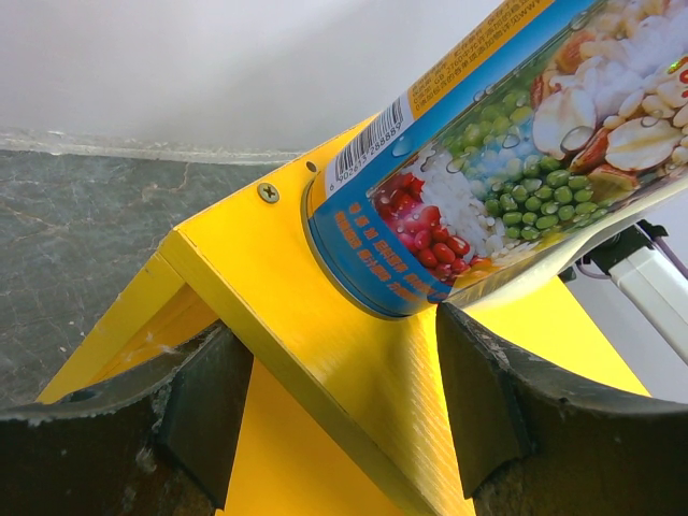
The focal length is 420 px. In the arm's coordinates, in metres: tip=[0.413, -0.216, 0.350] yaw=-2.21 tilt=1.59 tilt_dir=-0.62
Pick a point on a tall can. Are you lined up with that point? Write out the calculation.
Tall can: pixel (548, 124)
Where the gripper would land, going straight down: (344, 311)
Offset right in the picture: about -0.010 m, after correcting for the viewing angle (in raw pixels, the point is right of the landing spot)
Offset up in the picture: about 0.000 m
Picture right, in the arm's axes = (cos(yaw), sin(yaw)) = (cos(-2.21), sin(-2.21)) = (-0.597, -0.803)
Picture up, in the arm's axes = (-sin(yaw), cos(yaw)) = (0.803, -0.597)
Move = offset right * picture right + offset up * picture up = -0.010 * (-0.597, -0.803) + 0.000 * (0.803, -0.597) = (0.006, 0.008) m
Target = tip + move = (0.413, -0.216) + (0.006, 0.008) = (0.419, -0.208) m
Distance to move = sqrt(0.006^2 + 0.008^2) = 0.010 m
Lined up (within 0.02 m)? 0.010 < 0.02, so yes
